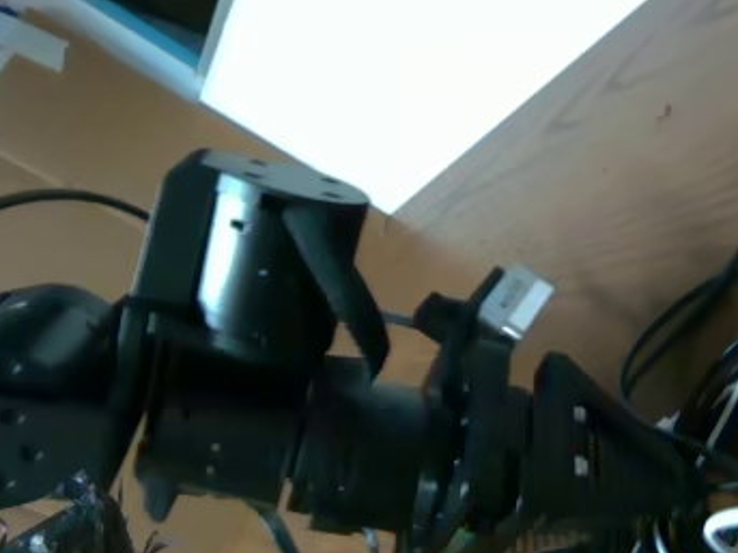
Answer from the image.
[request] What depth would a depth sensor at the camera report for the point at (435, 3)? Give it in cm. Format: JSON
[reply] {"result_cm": 75.6}
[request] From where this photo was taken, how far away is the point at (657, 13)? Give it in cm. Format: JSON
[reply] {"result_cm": 58.0}
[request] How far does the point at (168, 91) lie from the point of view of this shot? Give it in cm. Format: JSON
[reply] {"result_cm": 107.2}
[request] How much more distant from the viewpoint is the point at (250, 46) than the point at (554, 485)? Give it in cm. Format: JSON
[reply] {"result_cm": 73.8}
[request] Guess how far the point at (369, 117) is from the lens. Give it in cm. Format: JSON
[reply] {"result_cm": 98.0}
